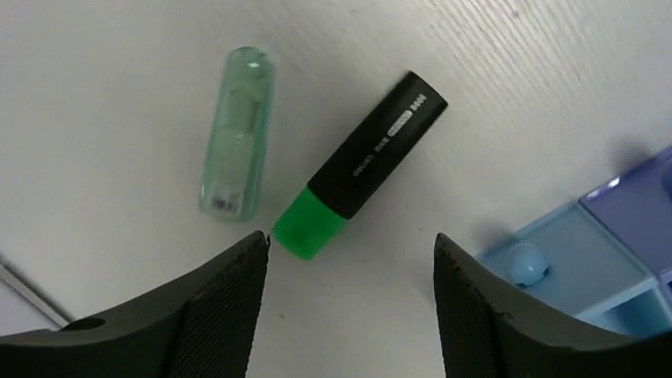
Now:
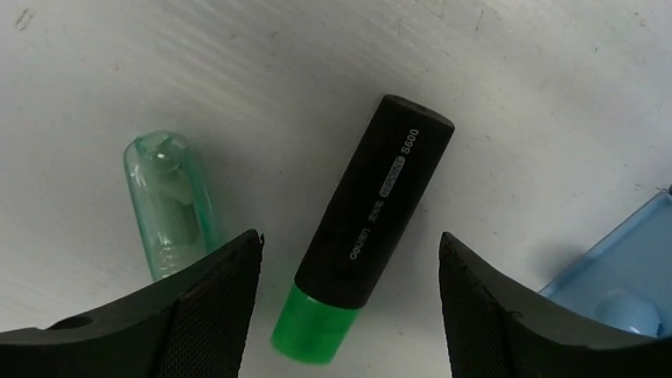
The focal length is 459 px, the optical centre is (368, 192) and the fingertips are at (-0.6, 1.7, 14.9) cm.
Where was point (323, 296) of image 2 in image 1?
[326, 199]
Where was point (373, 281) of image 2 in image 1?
[363, 200]
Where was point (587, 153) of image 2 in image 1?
[528, 155]
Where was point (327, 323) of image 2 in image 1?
[321, 223]
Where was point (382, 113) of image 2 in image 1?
[404, 81]
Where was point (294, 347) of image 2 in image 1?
[290, 236]
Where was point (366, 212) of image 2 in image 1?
[373, 144]
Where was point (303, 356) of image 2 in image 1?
[295, 246]
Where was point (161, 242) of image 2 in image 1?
[227, 124]
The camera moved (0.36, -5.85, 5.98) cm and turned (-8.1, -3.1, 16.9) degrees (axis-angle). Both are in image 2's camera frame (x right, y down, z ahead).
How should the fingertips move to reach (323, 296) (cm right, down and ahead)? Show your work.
In image 1: (326, 199)
Lens distortion: small
Corrected for the turn = (326, 199) rotated by (8.1, 3.1, -16.9) degrees = (345, 143)
Parallax in y = 143 - 296 = -153 px
Pixels from centre = 143 - 192 = -49 px
Depth = (focal length * move down - pixels from centre * move ahead) / parallax = (459 * (-5.85) - (-49) * 5.98) / (-153) = (-2685.15 - (-293.02)) / (-153) = -2392.13 / (-153) = 15.6 cm
Right of the camera = (x - centre x) * depth / focal length = (323 - 368) * 15.6 / 459 = -1.5 cm
Down from the camera = (y - centre y) * depth / focal length = (296 - 192) * 15.6 / 459 = 3.5 cm
From the fingertips = (right, down, depth) - fingertips = (-1.5, 3.5, 15.6) - (-0.6, 1.7, 14.9) = (-0.9, 1.8, 0.7) cm
Between the fingers? no
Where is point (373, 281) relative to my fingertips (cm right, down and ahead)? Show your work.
In image 1: (363, 200)
Lens distortion: small
Corrected for the turn = (363, 200) rotated by (8.1, 3.1, -16.9) degrees = (381, 133)
Parallax in y = 133 - 281 = -148 px
Pixels from centre = 133 - 192 = -59 px
Depth = (focal length * move down - pixels from centre * move ahead) / parallax = (459 * (-5.85) - (-59) * 5.98) / (-148) = (-2685.15 - (-352.82)) / (-148) = -2332.33 / (-148) = 15.8 cm
Right of the camera = (x - centre x) * depth / focal length = (373 - 368) * 15.8 / 459 = 0.2 cm
Down from the camera = (y - centre y) * depth / focal length = (281 - 192) * 15.8 / 459 = 3.1 cm
From the fingertips = (right, down, depth) - fingertips = (0.2, 3.1, 15.8) - (-0.6, 1.7, 14.9) = (0.8, 1.4, 0.9) cm
Between the fingers? maybe
